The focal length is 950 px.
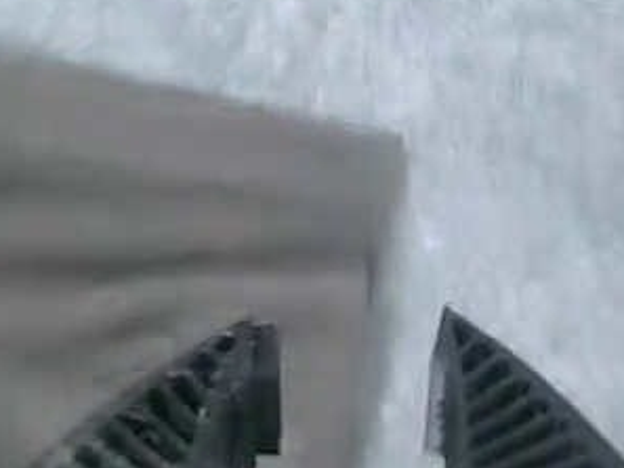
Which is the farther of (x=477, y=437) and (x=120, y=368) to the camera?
(x=120, y=368)

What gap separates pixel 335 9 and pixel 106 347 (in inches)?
3.58

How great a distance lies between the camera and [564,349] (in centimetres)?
22.4

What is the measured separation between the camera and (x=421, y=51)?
216 mm

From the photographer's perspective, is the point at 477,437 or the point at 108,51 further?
the point at 108,51

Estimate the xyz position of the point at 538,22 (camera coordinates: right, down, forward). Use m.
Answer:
(0.052, -0.049, 0.218)

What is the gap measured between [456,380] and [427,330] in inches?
3.98

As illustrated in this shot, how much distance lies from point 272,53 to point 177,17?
0.072 feet

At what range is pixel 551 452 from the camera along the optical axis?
105mm

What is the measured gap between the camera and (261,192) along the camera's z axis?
0.215 metres

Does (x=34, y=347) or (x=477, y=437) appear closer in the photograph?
(x=477, y=437)

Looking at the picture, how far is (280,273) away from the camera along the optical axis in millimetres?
217

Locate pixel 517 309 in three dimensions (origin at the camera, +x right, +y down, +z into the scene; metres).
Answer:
(0.048, 0.018, 0.222)

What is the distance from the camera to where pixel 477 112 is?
0.218 m

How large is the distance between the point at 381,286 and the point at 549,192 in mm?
45

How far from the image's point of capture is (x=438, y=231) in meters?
0.219

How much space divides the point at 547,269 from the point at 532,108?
3.8 centimetres

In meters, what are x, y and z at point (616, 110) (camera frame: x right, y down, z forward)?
(0.071, -0.029, 0.221)

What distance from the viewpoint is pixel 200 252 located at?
214mm

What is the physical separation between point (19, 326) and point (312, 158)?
7.4 cm

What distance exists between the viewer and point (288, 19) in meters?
0.212
